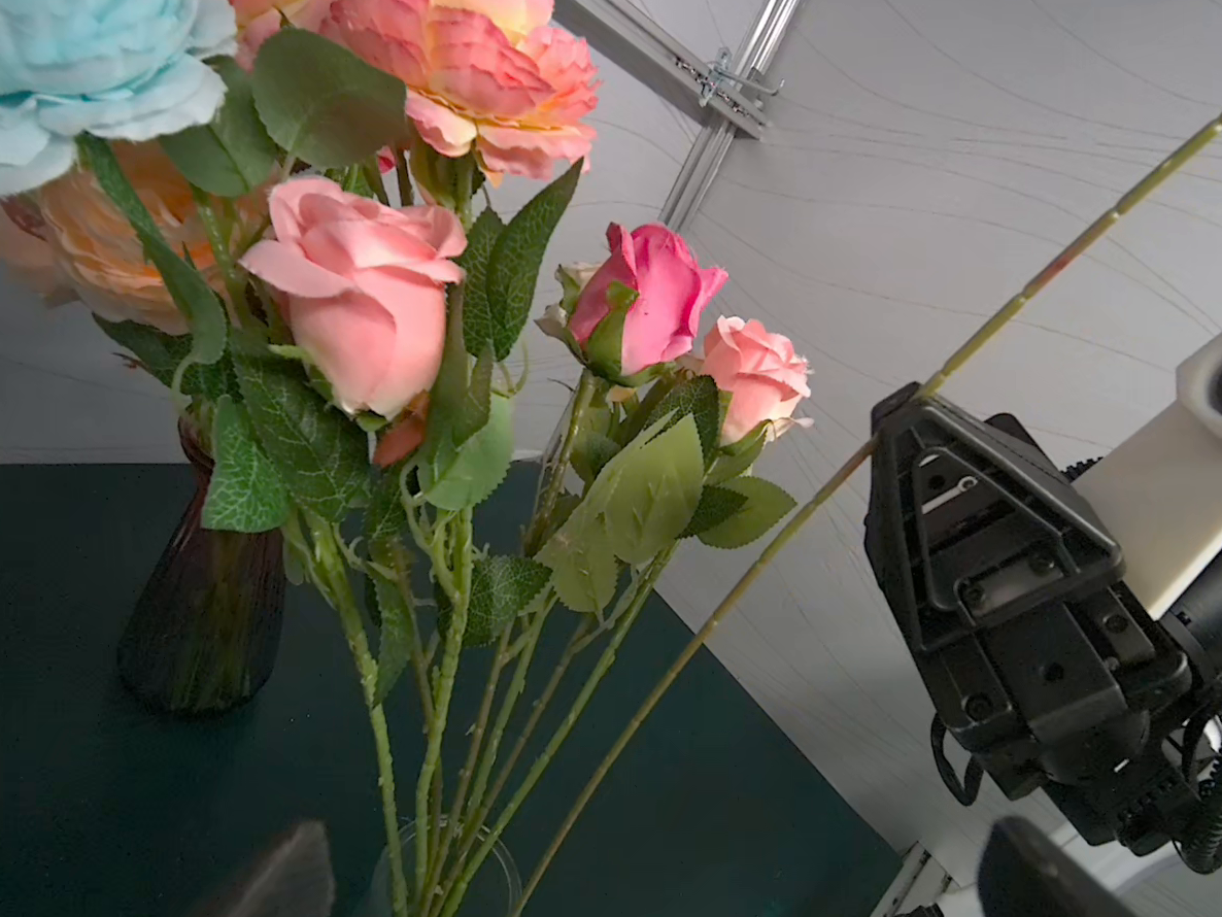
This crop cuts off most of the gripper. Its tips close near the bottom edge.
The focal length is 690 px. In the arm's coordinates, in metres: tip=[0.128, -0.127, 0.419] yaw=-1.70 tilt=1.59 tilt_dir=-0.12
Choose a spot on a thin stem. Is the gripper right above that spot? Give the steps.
Thin stem: at (645, 585)
Going straight down, the gripper lands: below the picture
Gap right in the picture ≈ 0.051 m
Gap up in the picture ≈ 0.215 m
Picture right, in the arm's axes = (cos(yaw), sin(yaw)) = (cos(-1.70), sin(-1.70)) = (-0.129, -0.992)
Picture up, in the arm's axes = (-sin(yaw), cos(yaw)) = (0.992, -0.129)
Move = gap right × picture right + gap up × picture up = 0.051 × (-0.129, -0.992) + 0.215 × (0.992, -0.129) = (0.207, -0.078) m
Goal = tip + move = (0.128, -0.127) + (0.207, -0.078) = (0.335, -0.205) m
Distance to move = √(0.207² + (-0.078)²) = 0.221 m
Lined up (within 0.02 m)? 0.221 ≥ 0.02, so no
